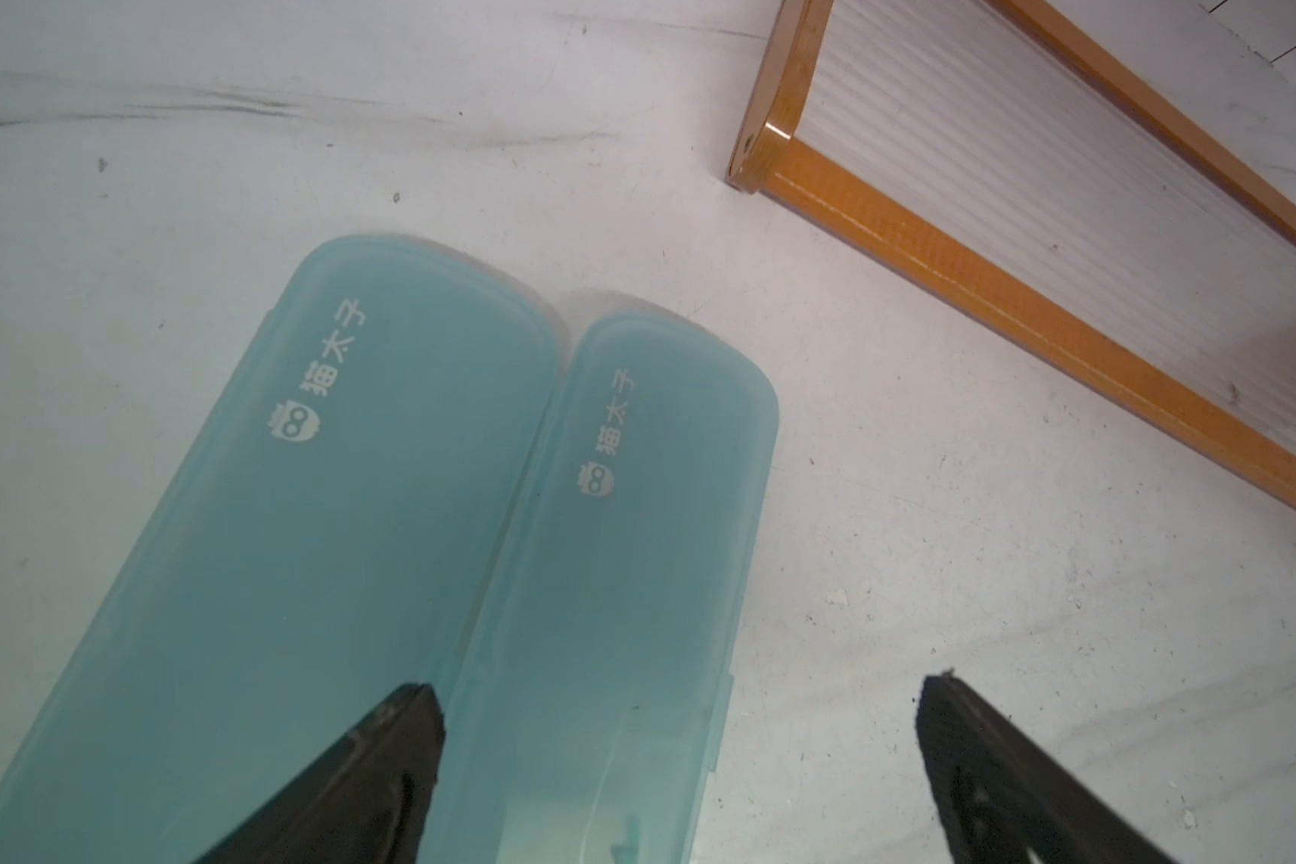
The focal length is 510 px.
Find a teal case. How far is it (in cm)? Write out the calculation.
Position in the image: (344, 563)
Opposite edges: (138, 543), (730, 649)
Apparent size = √((730 - 138)² + (649 - 543)²) = 601 px
Actual size ≈ 14.8 cm
Depth = focal length · actual size / apparent size = 510 · 14.8 / 601 = 12.6 cm
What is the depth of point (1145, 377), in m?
0.231
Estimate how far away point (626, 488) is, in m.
0.150
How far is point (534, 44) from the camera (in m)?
0.187
